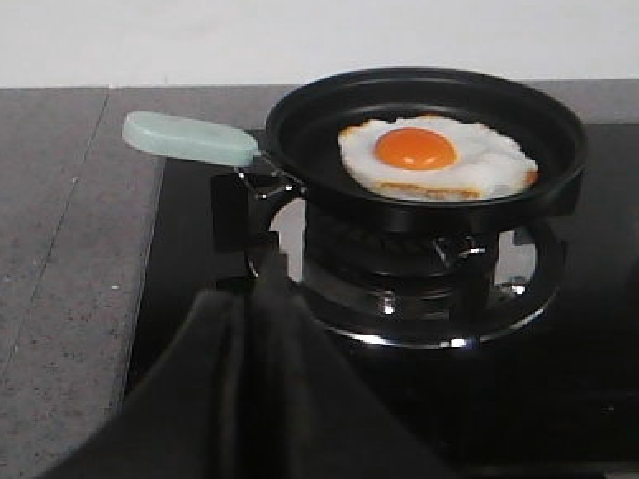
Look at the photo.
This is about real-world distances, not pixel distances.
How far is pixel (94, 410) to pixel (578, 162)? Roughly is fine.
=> 26 cm
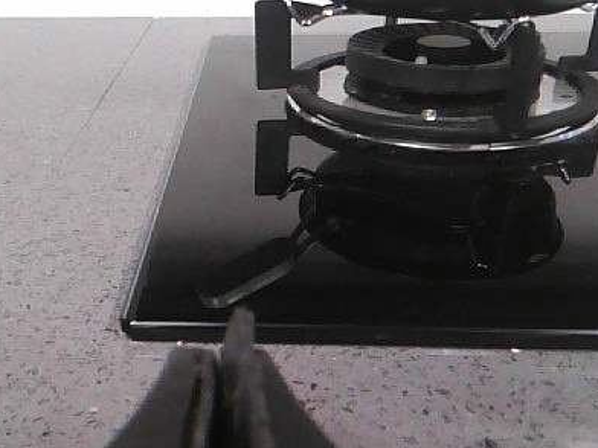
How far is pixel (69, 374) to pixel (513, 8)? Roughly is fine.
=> 26 cm
